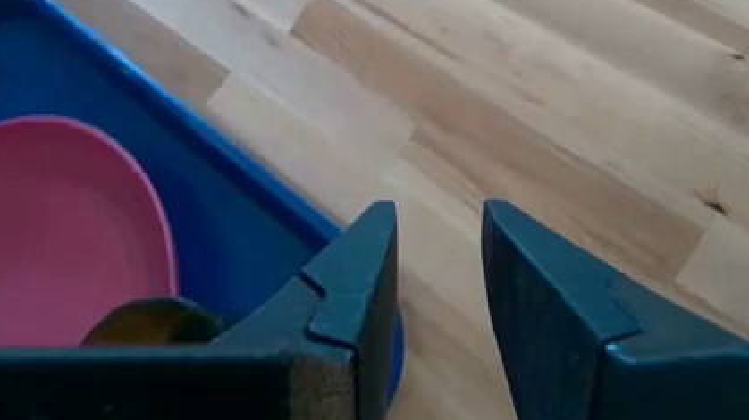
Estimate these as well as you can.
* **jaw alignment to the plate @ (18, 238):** Left by 27 cm, down by 16 cm.
